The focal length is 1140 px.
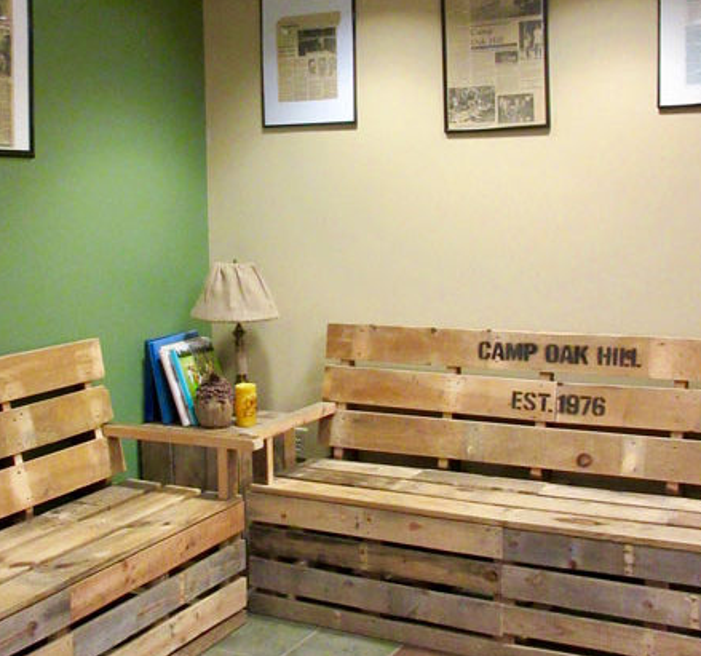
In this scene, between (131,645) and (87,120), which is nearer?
(131,645)

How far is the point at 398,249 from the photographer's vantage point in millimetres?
4335

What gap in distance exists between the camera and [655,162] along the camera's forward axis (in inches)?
153

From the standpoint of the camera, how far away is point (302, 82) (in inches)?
174

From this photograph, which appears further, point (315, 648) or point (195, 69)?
point (195, 69)

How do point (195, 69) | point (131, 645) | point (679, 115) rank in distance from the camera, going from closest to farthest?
point (131, 645) → point (679, 115) → point (195, 69)

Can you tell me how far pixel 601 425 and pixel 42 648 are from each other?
1956mm

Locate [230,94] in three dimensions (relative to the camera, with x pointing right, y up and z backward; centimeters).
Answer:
(-49, 95, -457)

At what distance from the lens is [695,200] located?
151 inches

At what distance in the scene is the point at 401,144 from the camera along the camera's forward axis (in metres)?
4.28

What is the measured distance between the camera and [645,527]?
11.2 ft

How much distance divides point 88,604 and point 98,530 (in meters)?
0.40

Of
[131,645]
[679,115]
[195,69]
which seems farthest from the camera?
[195,69]

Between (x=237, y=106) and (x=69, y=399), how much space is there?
1476 millimetres

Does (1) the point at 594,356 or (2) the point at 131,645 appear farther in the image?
(1) the point at 594,356

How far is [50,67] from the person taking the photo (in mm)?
3772

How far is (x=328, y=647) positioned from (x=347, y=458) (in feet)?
2.83

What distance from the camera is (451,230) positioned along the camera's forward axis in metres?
4.23

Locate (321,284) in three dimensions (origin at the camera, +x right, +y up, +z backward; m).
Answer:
(-0.11, 0.17, -4.50)

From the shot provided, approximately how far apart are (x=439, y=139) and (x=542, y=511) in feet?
4.71

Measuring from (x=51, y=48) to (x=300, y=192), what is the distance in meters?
1.16

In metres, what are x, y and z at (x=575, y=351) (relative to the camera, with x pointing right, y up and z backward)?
(0.77, -0.08, -3.95)

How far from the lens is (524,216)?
4.11 metres
